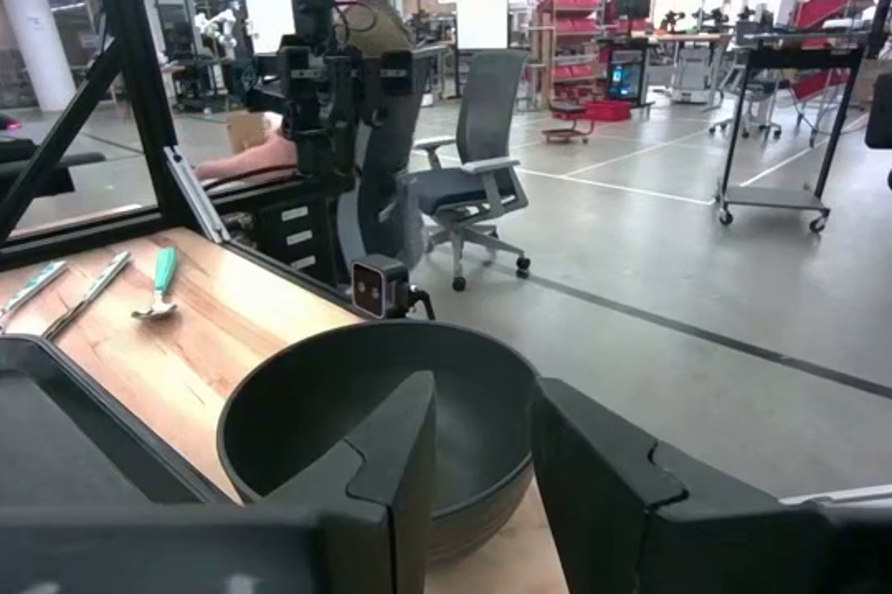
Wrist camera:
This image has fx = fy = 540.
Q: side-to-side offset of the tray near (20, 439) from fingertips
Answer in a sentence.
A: To line the gripper up with the tray near (20, 439), it needs to move 27.5 cm left.
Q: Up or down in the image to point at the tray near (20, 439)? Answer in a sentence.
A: To face the tray near (20, 439) head-on, the arm should shift in its camera frame down.
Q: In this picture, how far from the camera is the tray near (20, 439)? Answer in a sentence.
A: The tray near (20, 439) is at a depth of 33.7 cm.
